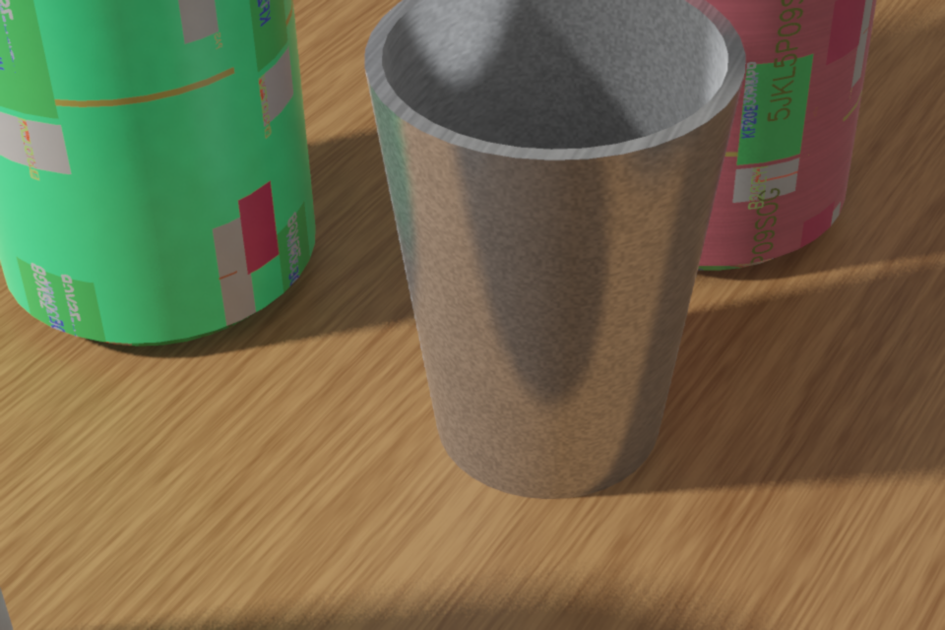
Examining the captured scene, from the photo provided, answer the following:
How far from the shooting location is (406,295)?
37.0cm

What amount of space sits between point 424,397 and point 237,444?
40 mm

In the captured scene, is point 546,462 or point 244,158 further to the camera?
point 244,158

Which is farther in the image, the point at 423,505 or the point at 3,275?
the point at 3,275

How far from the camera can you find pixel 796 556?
1.011 feet

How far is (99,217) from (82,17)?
0.045 m

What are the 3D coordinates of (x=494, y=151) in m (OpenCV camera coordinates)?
(0.004, -0.026, 0.259)

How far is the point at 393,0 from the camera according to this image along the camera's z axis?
0.474 meters

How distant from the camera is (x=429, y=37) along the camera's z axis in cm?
30.1

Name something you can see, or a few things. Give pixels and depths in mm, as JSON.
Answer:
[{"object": "cup", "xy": [552, 234], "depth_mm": 269}]

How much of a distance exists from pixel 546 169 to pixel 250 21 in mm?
87

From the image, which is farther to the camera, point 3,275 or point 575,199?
point 3,275

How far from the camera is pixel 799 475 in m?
0.324

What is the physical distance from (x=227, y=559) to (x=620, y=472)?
78mm

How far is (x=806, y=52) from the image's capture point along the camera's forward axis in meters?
0.335

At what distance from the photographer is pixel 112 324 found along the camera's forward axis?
346mm

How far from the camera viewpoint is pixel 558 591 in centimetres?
30.3

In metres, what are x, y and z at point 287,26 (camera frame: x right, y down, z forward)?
(-0.038, -0.059, 0.334)
